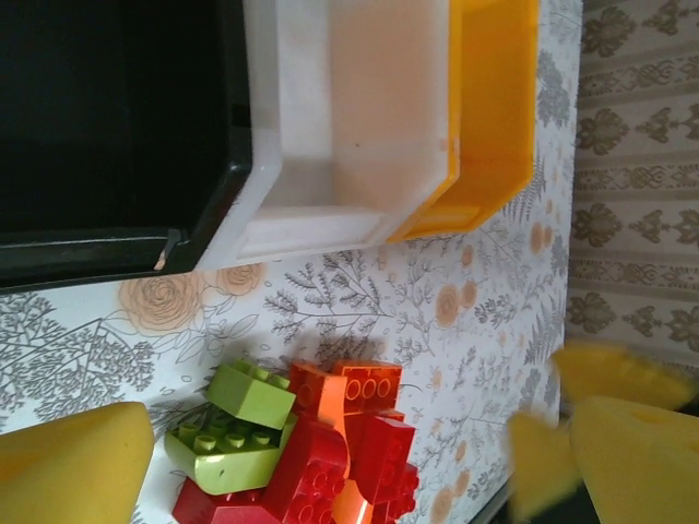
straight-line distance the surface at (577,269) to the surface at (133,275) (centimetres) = 68.6
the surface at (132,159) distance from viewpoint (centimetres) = 18.1
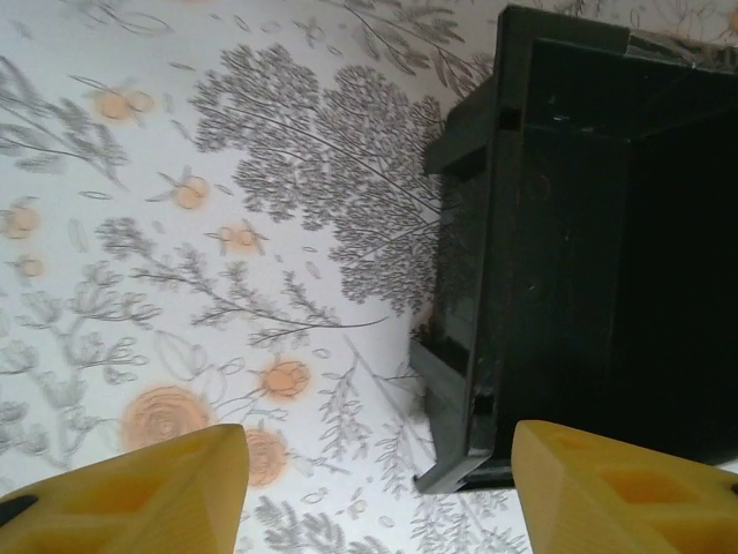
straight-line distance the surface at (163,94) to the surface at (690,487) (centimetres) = 21.7
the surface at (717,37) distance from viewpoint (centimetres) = 23.8
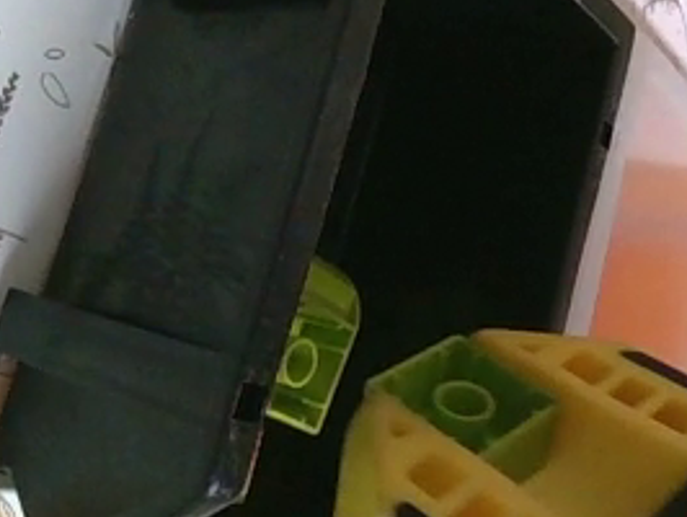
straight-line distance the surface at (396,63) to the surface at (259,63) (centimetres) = 11.8
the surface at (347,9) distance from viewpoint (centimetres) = 18.7
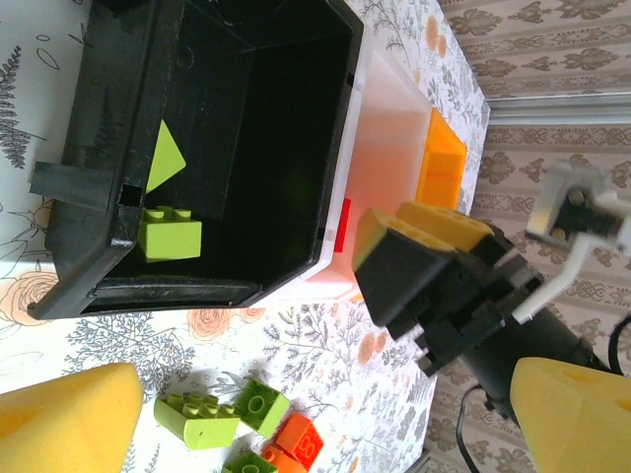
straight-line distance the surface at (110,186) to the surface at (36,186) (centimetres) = 6.2
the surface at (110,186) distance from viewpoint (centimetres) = 12.5
